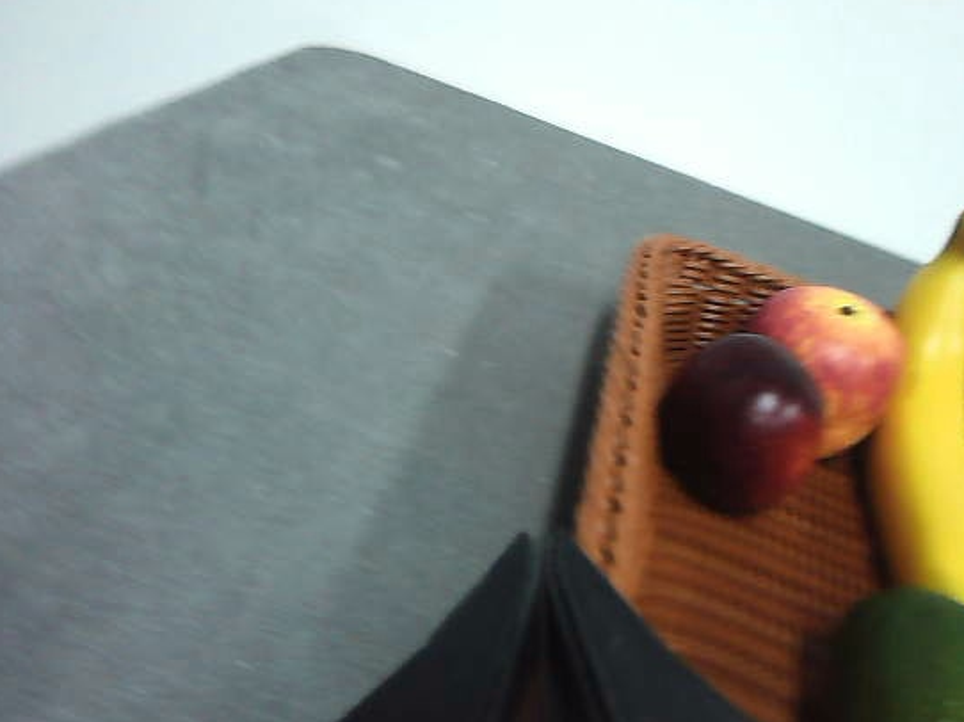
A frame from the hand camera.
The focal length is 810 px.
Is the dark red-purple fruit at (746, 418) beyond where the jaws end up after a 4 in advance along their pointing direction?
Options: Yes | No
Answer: Yes
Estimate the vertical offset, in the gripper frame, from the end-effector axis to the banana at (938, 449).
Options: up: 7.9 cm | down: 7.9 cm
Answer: down: 7.9 cm
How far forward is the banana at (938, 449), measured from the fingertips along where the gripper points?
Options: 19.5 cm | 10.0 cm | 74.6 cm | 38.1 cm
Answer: 19.5 cm
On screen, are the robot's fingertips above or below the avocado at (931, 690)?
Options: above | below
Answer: above
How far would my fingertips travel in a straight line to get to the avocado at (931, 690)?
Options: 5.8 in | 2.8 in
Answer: 5.8 in
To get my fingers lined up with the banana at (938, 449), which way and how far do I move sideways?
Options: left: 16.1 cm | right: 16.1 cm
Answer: right: 16.1 cm
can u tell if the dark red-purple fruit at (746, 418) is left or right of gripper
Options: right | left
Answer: right
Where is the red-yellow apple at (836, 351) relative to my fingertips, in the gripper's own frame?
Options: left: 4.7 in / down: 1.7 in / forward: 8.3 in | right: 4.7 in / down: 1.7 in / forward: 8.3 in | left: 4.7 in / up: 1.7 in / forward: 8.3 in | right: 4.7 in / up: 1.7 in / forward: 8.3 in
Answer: right: 4.7 in / down: 1.7 in / forward: 8.3 in
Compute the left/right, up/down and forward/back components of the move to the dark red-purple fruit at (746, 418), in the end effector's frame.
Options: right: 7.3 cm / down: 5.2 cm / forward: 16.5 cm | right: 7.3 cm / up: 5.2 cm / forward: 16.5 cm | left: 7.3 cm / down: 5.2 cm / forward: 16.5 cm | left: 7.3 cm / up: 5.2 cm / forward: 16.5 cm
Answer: right: 7.3 cm / down: 5.2 cm / forward: 16.5 cm
